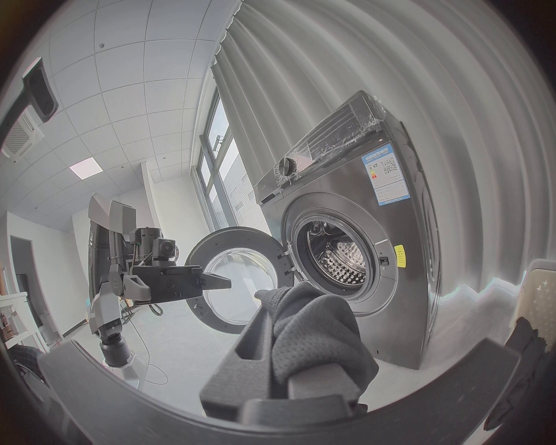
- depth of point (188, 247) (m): 3.409
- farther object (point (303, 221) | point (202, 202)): point (202, 202)
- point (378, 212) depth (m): 0.289
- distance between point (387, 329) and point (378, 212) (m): 0.368
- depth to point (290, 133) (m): 0.908
